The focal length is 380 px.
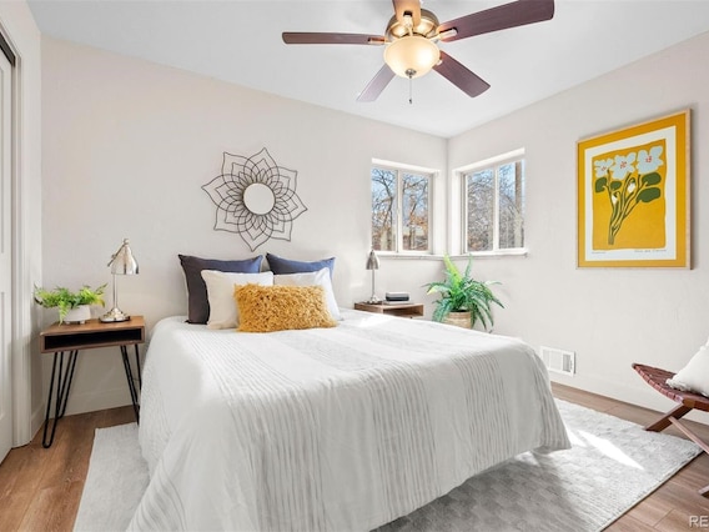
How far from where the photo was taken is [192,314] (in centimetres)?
265

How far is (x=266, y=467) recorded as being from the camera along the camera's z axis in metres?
1.10

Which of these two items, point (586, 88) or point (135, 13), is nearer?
point (135, 13)

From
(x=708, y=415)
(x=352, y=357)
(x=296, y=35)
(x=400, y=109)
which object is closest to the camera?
(x=352, y=357)

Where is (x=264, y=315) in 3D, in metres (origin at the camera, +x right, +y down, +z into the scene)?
(-0.54, 0.30, 2.31)

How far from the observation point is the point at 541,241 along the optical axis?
340cm

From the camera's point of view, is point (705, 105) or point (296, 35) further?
point (705, 105)

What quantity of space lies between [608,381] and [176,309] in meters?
3.40

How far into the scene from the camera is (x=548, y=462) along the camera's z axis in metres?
1.87

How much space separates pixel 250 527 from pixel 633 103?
3.47m

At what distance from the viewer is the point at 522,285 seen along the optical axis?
11.7ft

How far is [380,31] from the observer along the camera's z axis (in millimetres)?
2417

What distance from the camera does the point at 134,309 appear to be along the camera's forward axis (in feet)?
9.30

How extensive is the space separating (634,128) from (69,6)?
3791 millimetres

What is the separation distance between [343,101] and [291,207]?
3.57 ft

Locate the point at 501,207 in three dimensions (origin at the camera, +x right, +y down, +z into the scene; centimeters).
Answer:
(156, -62, 395)

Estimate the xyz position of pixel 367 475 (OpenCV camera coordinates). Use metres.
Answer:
(0.04, 0.69, 1.25)

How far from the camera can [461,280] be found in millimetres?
3965

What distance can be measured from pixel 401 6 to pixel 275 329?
1.82 m

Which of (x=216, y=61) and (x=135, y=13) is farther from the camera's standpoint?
(x=216, y=61)

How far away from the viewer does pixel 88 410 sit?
106 inches

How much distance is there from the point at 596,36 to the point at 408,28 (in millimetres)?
1431

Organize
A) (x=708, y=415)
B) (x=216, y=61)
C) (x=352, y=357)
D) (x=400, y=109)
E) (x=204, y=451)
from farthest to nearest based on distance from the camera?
1. (x=400, y=109)
2. (x=216, y=61)
3. (x=708, y=415)
4. (x=352, y=357)
5. (x=204, y=451)
